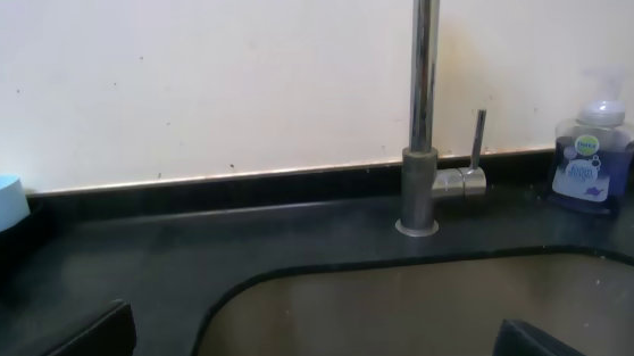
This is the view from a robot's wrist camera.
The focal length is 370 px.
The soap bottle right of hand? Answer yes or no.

yes

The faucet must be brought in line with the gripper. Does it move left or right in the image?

left

